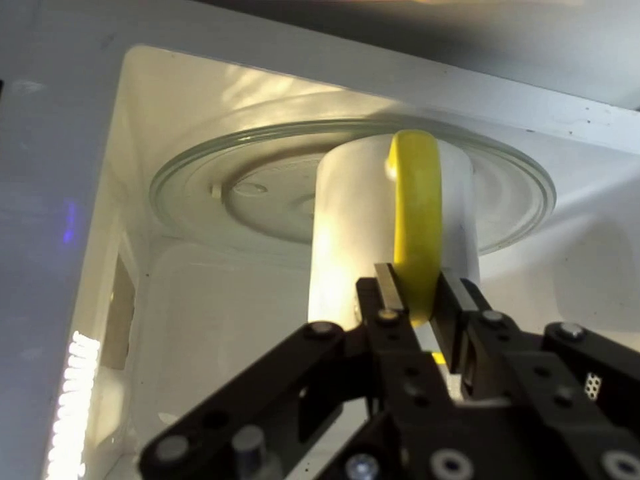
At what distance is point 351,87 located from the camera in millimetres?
207

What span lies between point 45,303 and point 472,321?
13.1cm

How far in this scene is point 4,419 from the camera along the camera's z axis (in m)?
0.133

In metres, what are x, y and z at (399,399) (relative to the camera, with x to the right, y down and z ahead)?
(0.015, 0.031, 0.087)

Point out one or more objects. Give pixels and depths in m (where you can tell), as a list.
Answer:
- white cylindrical mug (357, 227): 0.183 m
- round clear glass turntable (197, 193)

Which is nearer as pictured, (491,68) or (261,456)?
(261,456)

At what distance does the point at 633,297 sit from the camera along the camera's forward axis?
26.8cm

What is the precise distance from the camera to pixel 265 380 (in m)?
0.100

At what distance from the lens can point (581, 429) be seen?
0.250 ft

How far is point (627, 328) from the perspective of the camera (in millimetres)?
270

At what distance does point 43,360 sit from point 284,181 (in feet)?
0.569

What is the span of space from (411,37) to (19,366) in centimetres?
21.7

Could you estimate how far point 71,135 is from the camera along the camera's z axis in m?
0.162

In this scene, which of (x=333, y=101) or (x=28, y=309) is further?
(x=333, y=101)

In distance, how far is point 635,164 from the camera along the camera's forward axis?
26.1 centimetres

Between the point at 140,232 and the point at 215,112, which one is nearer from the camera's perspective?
the point at 215,112

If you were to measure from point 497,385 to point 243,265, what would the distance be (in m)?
0.359

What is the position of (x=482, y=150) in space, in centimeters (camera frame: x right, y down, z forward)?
(8.3, -4.6, 23.1)
